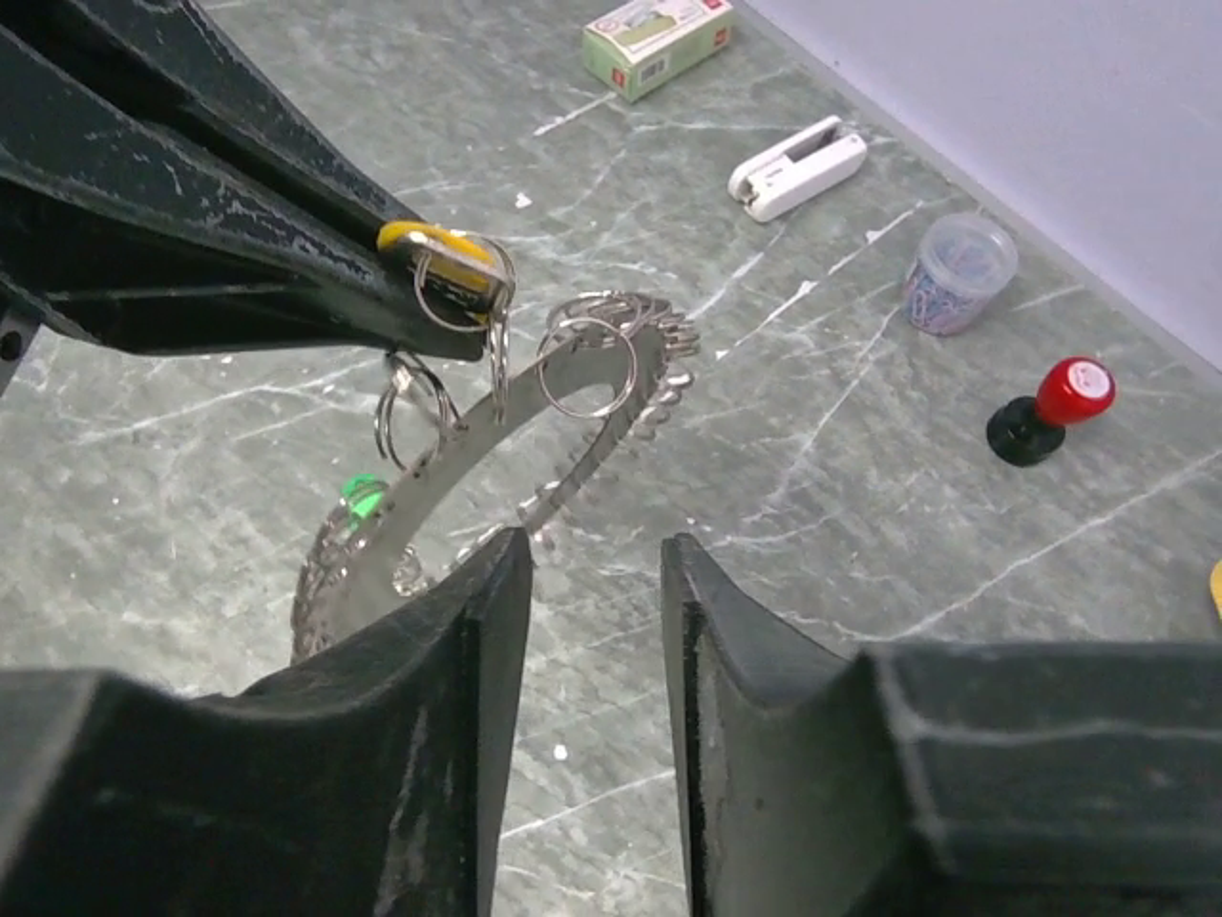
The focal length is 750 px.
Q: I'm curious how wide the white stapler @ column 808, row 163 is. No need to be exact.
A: ~4 cm.
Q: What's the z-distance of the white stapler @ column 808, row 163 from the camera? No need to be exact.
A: ~53 cm.
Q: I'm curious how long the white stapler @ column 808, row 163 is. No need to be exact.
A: ~10 cm.
